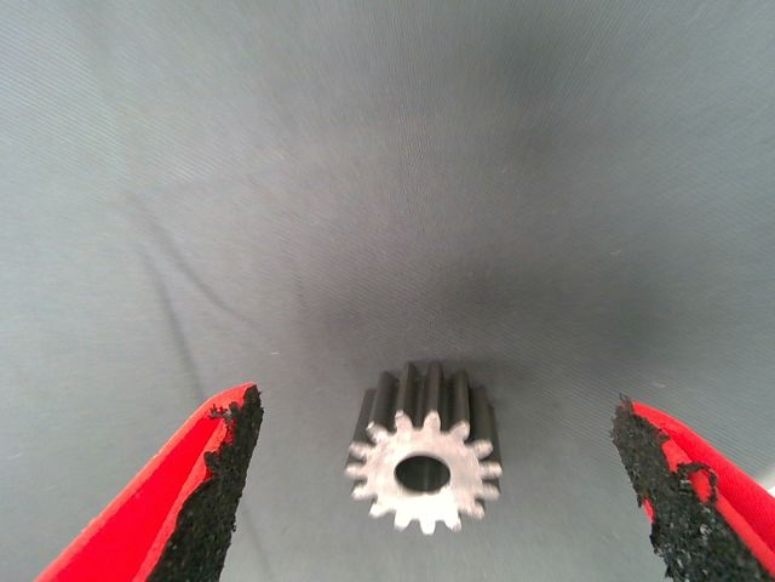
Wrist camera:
> Test: the gear at (424, 448) width greater than 70 mm?
no
> Estimate the camera's range to the gear at (424, 448).
127 mm
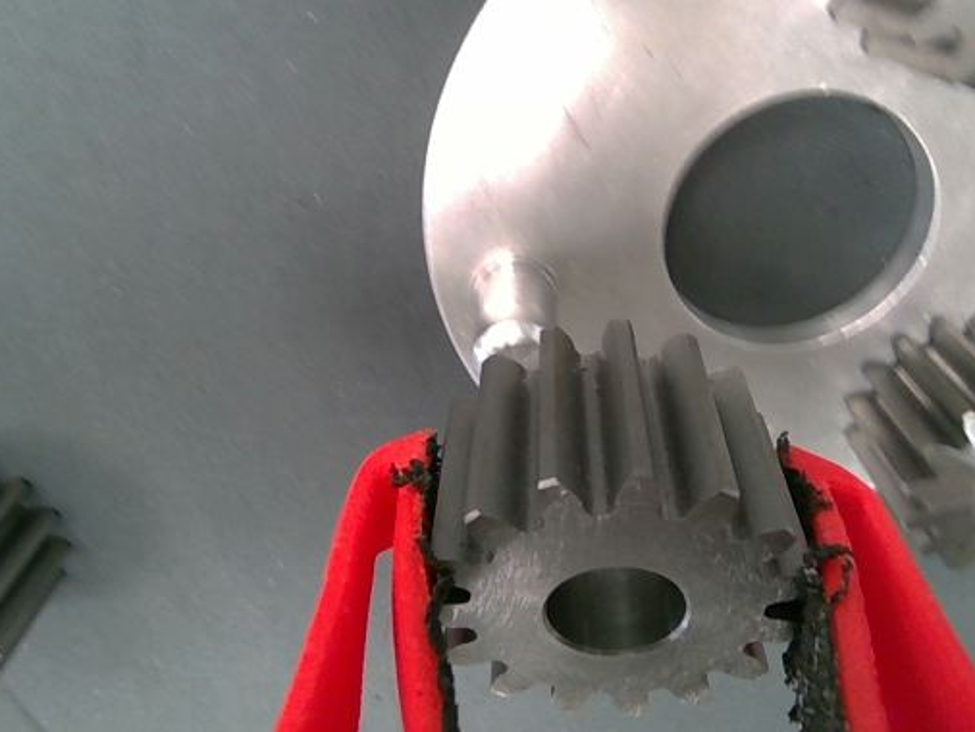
> Test: the larger gear at (619, 528) width greater than 80 mm?
no
> Estimate the camera's range to the round metal plate at (661, 14).
119 mm
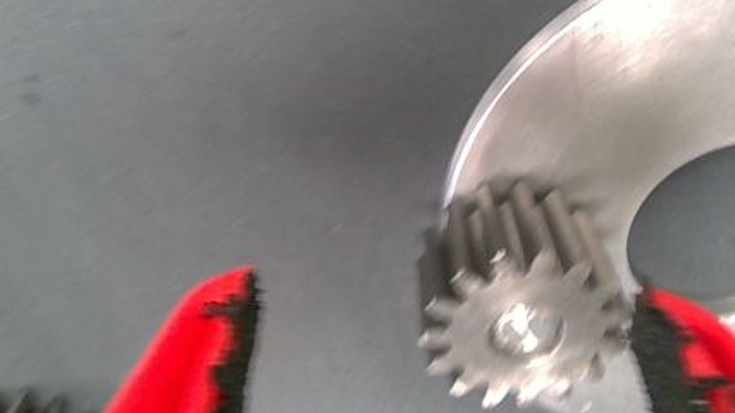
> Test: the smaller gear at (522, 302) width greater than 100 mm?
no
> Estimate the camera's range to the smaller gear at (522, 302).
136 mm
